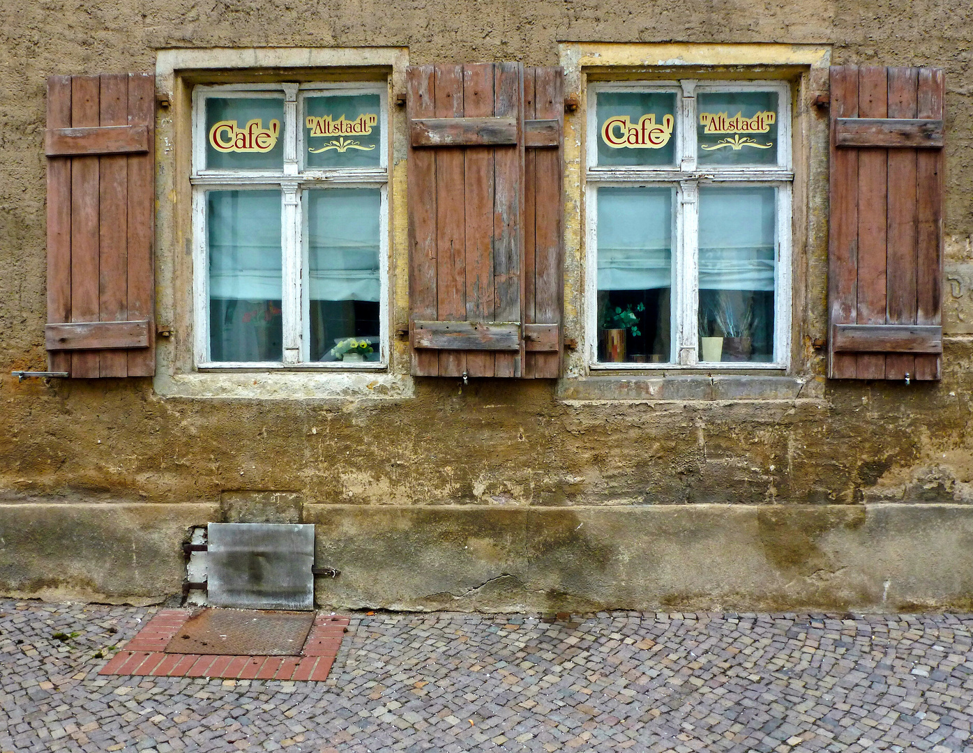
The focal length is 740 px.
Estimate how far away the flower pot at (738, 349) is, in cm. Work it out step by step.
Opposite edges: (722, 349), (751, 349)
Actual size: about 16.4 cm
Apparent size = 751 - 722 = 29 px
Depth = focal length * actual size / apparent size = 740 * 16.4 / 29 = 418.5 cm
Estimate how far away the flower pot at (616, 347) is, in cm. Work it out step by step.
Opposite edges: (615, 328), (615, 362)
Actual size: about 18.8 cm
Apparent size = 362 - 328 = 34 px
Depth = focal length * actual size / apparent size = 740 * 18.8 / 34 = 409.2 cm
